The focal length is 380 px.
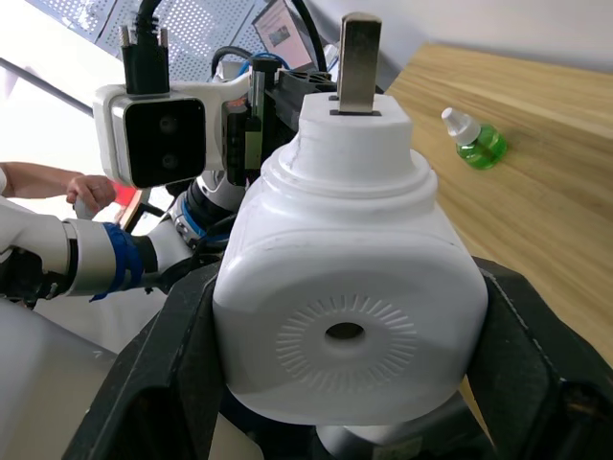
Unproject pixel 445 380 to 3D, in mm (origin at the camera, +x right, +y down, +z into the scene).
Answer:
(31, 35, 83)

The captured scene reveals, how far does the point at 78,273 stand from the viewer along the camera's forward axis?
11.74 inches

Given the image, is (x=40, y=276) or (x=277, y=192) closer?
(x=277, y=192)

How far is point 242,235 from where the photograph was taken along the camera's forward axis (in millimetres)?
76

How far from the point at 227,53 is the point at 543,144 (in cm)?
29.6

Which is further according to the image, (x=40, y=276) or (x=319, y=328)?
(x=40, y=276)

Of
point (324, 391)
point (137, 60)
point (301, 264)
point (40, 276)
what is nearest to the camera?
point (301, 264)

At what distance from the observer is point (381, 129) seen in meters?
0.07

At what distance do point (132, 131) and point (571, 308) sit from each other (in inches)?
11.79

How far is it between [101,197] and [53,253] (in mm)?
678

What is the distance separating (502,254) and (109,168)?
1.032 feet

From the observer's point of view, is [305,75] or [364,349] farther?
[305,75]

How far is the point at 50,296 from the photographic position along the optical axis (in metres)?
0.29

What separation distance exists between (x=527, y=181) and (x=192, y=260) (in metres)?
0.31

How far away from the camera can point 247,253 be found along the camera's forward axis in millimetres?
69

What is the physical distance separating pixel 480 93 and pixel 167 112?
41.7 centimetres

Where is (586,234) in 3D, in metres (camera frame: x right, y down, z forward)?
(0.212, 0.007, 0.281)

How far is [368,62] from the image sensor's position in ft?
0.23

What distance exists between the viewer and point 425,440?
15.89 inches

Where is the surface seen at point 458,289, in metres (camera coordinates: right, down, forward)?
(0.029, 0.012, 0.070)

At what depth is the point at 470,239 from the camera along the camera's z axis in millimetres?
371

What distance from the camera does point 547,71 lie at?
38.9 cm

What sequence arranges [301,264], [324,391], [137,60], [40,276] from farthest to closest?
[40,276], [137,60], [324,391], [301,264]
